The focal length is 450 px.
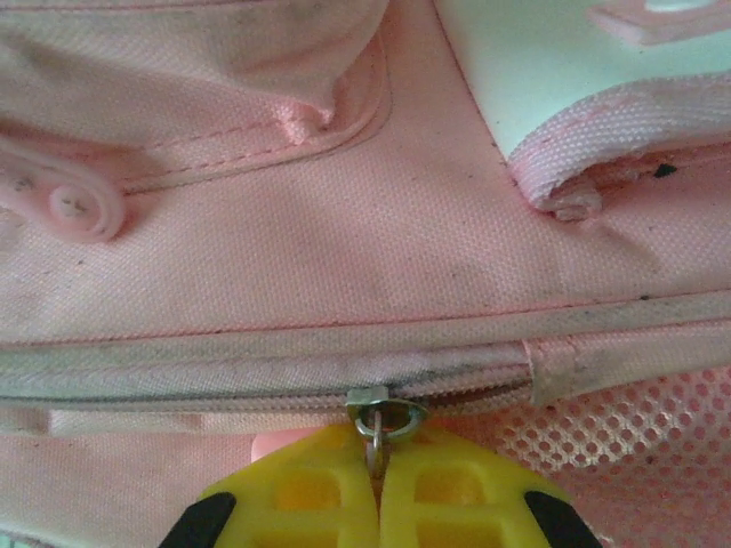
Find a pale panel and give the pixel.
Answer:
(537, 69)

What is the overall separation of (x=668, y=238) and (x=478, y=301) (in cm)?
3.6

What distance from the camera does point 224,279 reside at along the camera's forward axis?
0.291ft

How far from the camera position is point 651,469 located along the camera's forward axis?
0.305 feet

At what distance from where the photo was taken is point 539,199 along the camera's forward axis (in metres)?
0.085

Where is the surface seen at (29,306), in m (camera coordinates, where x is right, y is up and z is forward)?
(-0.069, -0.006, 0.092)

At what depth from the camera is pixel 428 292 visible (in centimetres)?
8.5

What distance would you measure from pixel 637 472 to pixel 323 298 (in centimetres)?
7.5

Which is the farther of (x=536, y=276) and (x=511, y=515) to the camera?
(x=536, y=276)

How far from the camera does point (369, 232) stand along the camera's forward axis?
0.091m

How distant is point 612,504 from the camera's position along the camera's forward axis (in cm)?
9.5

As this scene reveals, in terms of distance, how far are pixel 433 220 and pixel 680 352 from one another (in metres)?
0.050

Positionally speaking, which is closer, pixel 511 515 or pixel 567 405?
pixel 511 515

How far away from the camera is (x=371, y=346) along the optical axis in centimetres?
8.3

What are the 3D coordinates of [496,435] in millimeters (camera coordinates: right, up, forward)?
(28, -33, 96)

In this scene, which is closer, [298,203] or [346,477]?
[346,477]

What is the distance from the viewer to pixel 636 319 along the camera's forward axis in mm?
79

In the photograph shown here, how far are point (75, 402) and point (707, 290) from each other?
0.119 meters
